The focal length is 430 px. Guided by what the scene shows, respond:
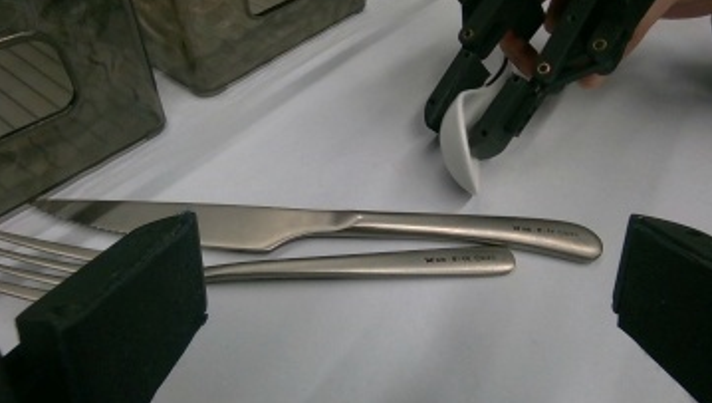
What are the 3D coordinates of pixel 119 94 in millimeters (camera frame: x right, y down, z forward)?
(-99, -45, 183)

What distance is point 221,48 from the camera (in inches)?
8.65

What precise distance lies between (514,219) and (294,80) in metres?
0.145

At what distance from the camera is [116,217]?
0.174 metres

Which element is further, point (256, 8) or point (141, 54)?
point (256, 8)

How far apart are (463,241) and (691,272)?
11.8cm

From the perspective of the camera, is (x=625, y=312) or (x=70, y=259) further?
(x=70, y=259)

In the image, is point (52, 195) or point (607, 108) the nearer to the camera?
point (52, 195)

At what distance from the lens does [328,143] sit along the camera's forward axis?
21.5 centimetres

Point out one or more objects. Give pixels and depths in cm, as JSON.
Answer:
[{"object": "knife", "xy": [348, 225], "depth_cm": 17.8}]

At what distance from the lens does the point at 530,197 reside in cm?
20.1

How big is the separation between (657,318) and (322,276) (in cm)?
11.3

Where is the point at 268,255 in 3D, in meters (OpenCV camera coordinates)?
(-0.034, 0.021, 0.171)

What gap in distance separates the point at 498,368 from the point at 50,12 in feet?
0.635

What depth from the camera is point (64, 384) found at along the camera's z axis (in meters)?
0.056

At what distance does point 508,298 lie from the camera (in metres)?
0.164

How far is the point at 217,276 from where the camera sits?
15.8cm

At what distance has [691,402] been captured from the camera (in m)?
0.142
